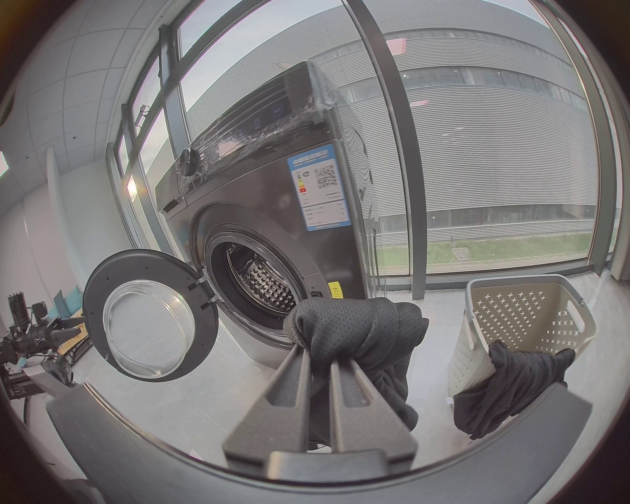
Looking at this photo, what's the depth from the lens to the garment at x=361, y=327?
Approximately 7.4cm
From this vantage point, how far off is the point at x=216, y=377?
Approximately 65.2cm
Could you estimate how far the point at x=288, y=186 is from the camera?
Approximately 23.7cm
